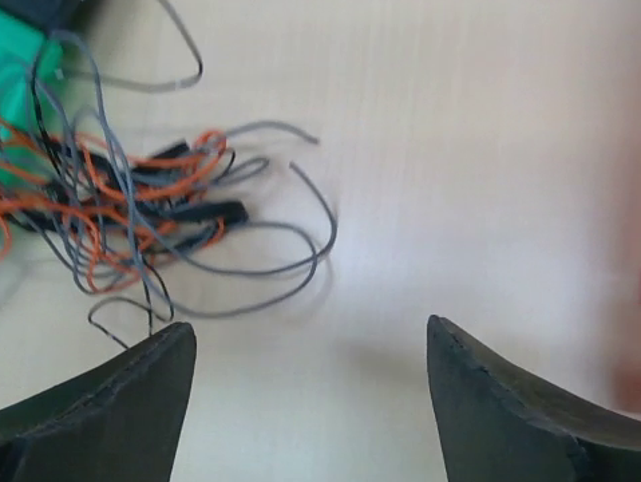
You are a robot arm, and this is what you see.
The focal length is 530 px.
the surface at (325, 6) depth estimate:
263 mm
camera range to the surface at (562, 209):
215 mm
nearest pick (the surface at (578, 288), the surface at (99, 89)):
the surface at (578, 288)
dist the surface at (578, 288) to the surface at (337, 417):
115 mm
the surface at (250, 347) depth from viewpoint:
249 mm
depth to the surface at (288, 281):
248 mm
